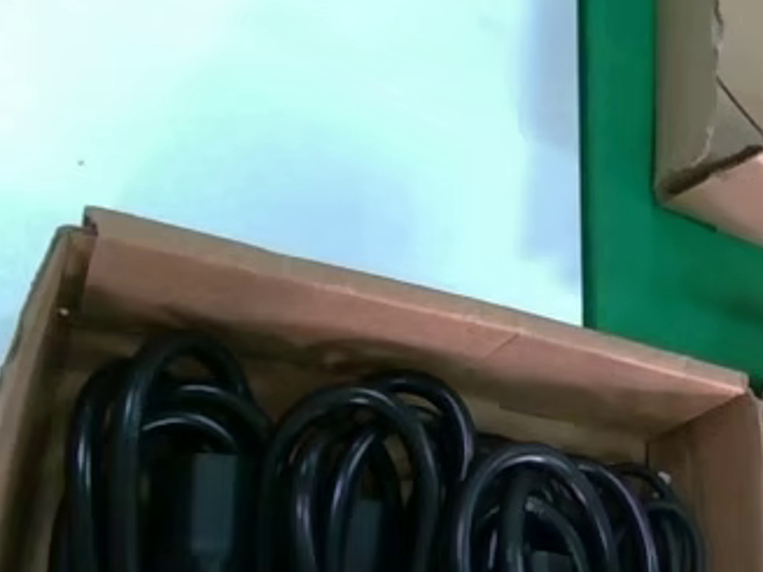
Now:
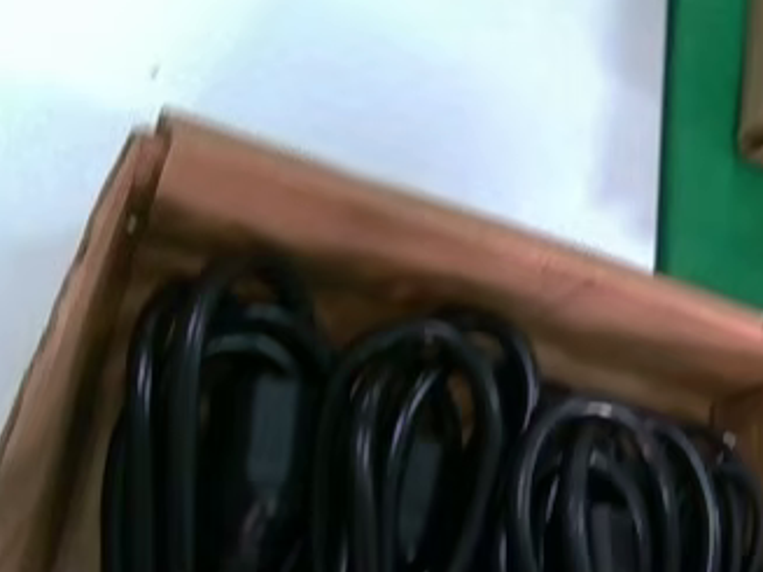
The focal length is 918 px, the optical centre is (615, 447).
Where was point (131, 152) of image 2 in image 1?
[58, 251]
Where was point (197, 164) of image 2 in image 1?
[124, 256]
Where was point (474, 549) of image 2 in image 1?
out of view
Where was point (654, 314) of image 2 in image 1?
[580, 362]
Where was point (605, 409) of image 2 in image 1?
[537, 459]
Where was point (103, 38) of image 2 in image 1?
[26, 134]
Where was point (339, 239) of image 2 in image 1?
[268, 314]
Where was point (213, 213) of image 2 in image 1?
[142, 298]
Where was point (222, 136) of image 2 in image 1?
[146, 227]
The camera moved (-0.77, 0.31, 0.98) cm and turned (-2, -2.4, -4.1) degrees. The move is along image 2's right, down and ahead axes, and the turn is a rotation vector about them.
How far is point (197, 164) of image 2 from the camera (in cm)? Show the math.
In image 1: (124, 256)
Lens distortion: small
Corrected for the turn = (124, 256) rotated by (2, 2.4, 4.1) degrees = (184, 194)
Shift in y = 194 − 164 = 30 px
Pixels from centre = 194 − 447 = -253 px
Depth = (focal length × move down − pixels from centre × move ahead) ÷ shift = (918 × 0.31 − (-253) × 0.98) ÷ 30 = (284.58 − (-247.94)) ÷ 30 = 532.52 ÷ 30 = 17.8 cm
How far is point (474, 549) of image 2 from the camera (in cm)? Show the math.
In image 1: out of view, so can't triangulate
Depth ≈ 22.4 cm
